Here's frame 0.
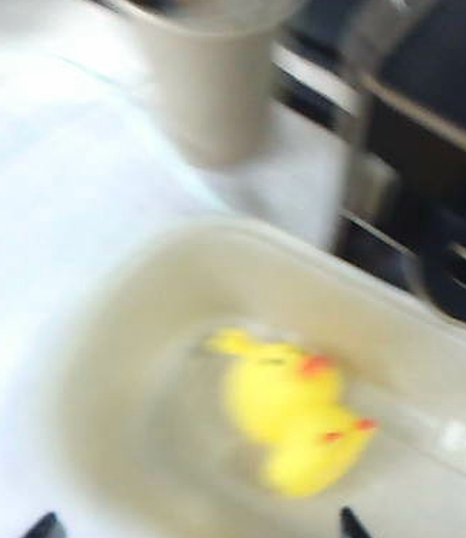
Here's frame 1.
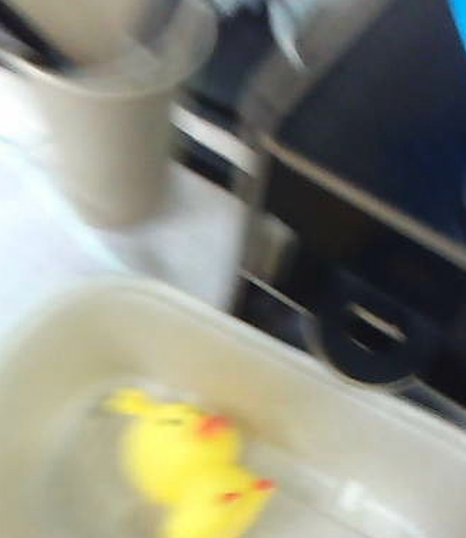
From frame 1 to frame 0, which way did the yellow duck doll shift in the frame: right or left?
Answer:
right
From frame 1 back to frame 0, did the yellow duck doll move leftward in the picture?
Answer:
no
